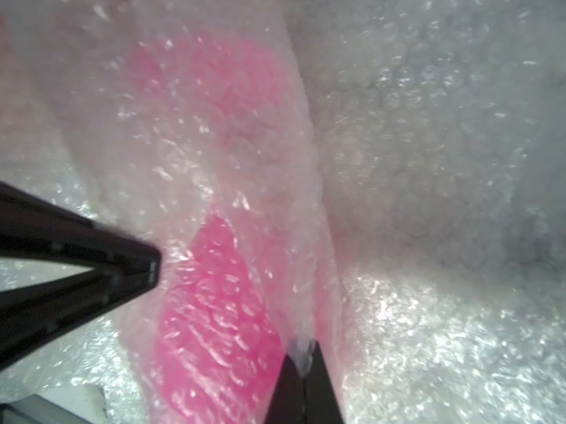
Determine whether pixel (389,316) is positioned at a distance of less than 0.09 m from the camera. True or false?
False.

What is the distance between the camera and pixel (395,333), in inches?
Around 6.0 in.

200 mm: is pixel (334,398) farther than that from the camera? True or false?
False.

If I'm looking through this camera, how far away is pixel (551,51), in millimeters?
Around 117 mm.

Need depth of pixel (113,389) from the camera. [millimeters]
Around 222 mm.

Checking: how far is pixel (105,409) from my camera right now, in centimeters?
Around 24.2 cm.

